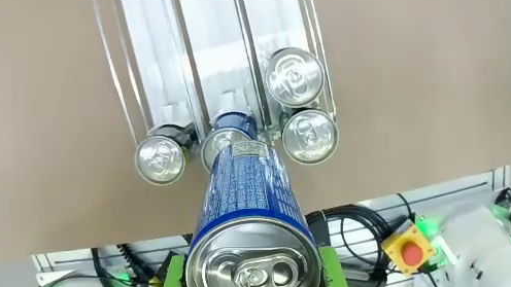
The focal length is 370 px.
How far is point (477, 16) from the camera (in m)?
0.395
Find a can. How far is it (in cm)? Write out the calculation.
Pixel: (253, 267)
Edge pixels: (199, 221), (318, 255)
Apparent size = √((318 − 199)² + (255 − 221)²) = 124 px
Physical size ≈ 4.4 cm
Distance from the camera = focal length × physical size / apparent size = 370 × 4.4 / 124 = 13.1 cm
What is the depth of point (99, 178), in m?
0.521
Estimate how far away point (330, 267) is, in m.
0.130
